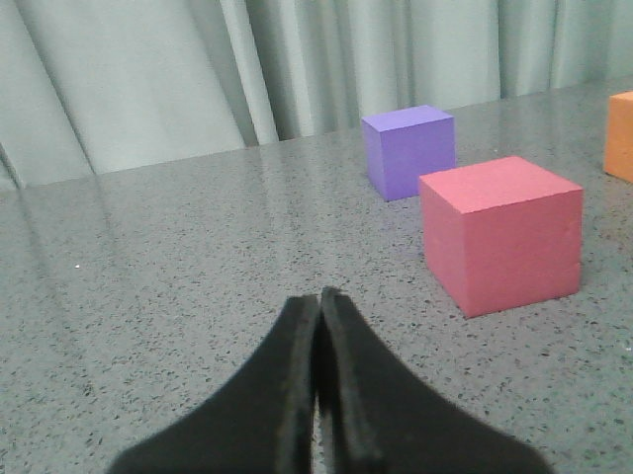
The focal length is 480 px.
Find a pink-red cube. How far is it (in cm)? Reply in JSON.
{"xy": [501, 217], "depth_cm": 22.5}
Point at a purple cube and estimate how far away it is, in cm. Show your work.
Position in the image: (409, 142)
Edge pixels: (367, 158), (454, 146)
Apparent size = sqrt((454 - 367)^2 + (158 - 146)^2) = 88 px
Actual size: about 7.4 cm
Depth = focal length * actual size / apparent size = 480 * 7.4 / 88 = 40.4 cm
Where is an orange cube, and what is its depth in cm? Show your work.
Position in the image: (618, 150)
Edge pixels: (618, 94), (618, 177)
Apparent size = 177 - 94 = 83 px
Actual size: about 6.1 cm
Depth = focal length * actual size / apparent size = 480 * 6.1 / 83 = 35.3 cm
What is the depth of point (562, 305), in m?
0.242
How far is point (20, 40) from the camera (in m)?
0.547
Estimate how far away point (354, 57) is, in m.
0.630
